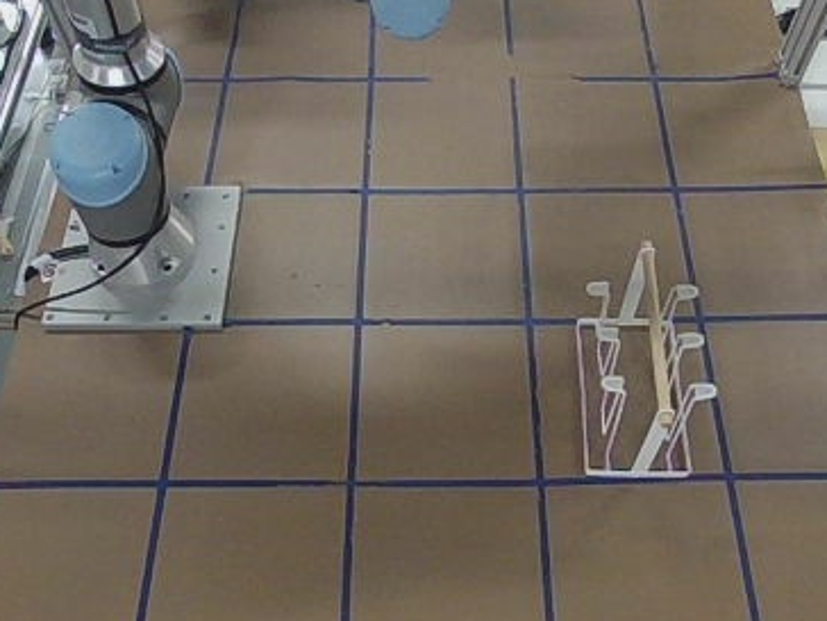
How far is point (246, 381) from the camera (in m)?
1.138
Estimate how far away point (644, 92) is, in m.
1.400
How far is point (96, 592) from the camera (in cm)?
99.6
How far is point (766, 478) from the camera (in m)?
1.058
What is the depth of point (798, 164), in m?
1.315
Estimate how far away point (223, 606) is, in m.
0.988
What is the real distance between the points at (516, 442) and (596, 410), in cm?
11.5
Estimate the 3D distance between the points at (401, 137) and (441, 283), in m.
0.293
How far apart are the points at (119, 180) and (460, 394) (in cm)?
50.7
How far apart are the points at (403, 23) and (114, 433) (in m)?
0.639
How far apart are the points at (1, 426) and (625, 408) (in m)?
0.821
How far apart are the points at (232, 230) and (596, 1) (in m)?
0.789
